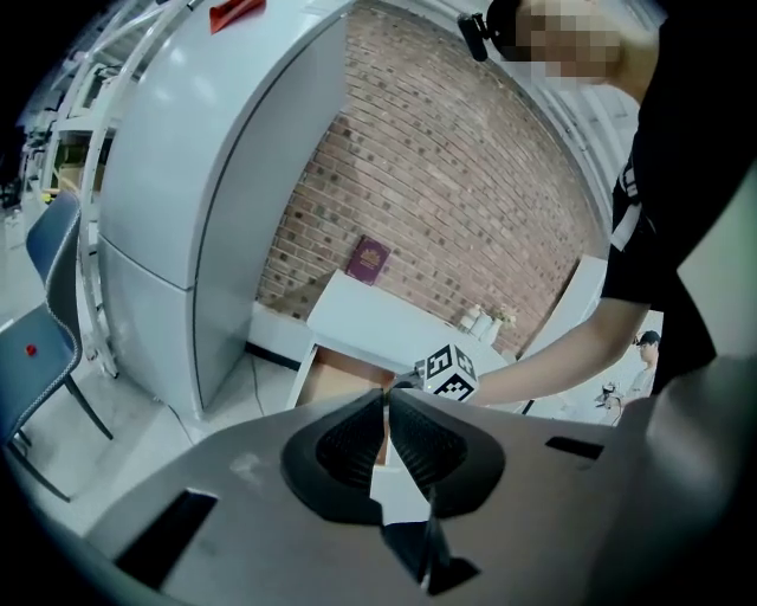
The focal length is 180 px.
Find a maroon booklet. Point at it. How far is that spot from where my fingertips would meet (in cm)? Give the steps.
Where the fingertips would meet: at (393, 383), depth ≈ 11.0 cm
Maroon booklet: at (369, 257), depth ≈ 88.8 cm
Forward = object depth − fingertip depth = 88.8 − 11.0 = 77.8 cm
Right of the fingertips ≈ -6.8 cm
Down from the fingertips ≈ -27.8 cm
Straight-line distance = √(forward² + right² + down²) = √(77.8² + (-6.8)² + (-27.8)²) = 82.9 cm
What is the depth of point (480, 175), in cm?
83.1
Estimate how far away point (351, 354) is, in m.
0.488
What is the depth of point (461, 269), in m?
1.037
